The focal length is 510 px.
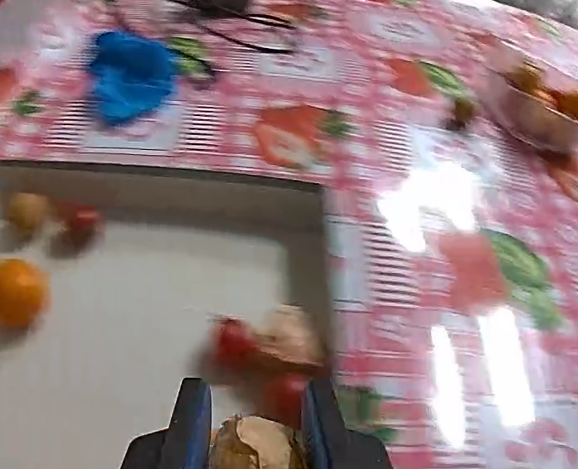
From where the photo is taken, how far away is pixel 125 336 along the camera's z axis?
9.52 inches

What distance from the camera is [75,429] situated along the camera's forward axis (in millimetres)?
204

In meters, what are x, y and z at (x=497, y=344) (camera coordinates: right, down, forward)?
(0.119, 0.061, 0.269)

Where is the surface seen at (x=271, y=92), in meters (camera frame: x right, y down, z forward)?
(-0.014, -0.119, 0.415)

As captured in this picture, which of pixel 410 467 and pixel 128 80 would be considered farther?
pixel 128 80

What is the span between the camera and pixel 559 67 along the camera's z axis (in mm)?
569

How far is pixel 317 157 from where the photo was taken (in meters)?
0.362

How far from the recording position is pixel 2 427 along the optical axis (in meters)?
0.198

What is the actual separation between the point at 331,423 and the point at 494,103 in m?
0.399

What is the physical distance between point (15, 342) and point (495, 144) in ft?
1.274

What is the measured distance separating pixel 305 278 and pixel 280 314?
0.162 feet

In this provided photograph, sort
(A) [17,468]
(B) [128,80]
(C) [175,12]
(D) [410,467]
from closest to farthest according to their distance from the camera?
(A) [17,468]
(D) [410,467]
(B) [128,80]
(C) [175,12]

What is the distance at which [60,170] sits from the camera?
11.02 inches

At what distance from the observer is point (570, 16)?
4.337ft

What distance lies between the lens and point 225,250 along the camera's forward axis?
0.289m

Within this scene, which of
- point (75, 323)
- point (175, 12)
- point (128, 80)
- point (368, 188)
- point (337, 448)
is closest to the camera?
point (337, 448)

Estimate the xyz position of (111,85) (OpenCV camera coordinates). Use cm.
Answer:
(-14.1, -12.2, 38.3)

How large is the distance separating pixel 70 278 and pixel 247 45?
30.1cm

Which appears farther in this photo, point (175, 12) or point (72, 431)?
point (175, 12)

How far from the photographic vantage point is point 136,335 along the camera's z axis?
0.243m

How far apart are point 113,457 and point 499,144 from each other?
1.241 feet

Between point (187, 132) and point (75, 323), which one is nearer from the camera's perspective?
point (75, 323)

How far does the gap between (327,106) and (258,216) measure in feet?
0.504
